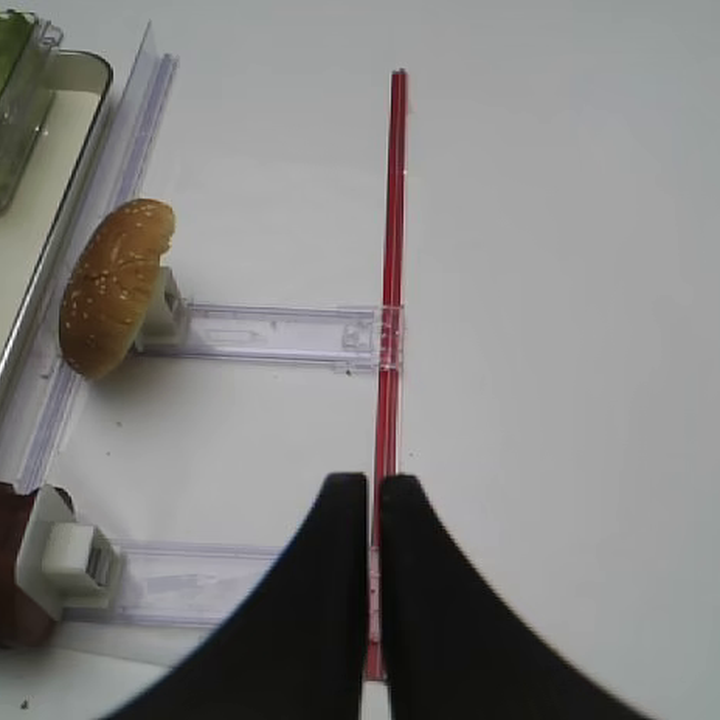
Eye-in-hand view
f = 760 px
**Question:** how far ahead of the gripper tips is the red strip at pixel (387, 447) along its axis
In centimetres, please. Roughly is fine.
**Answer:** 22 centimetres in the pointing direction.

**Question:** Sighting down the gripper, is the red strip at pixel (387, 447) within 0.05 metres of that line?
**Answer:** No.

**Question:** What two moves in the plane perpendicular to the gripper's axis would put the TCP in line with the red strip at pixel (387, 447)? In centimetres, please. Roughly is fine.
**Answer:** Move 1 centimetre right and 12 centimetres down.

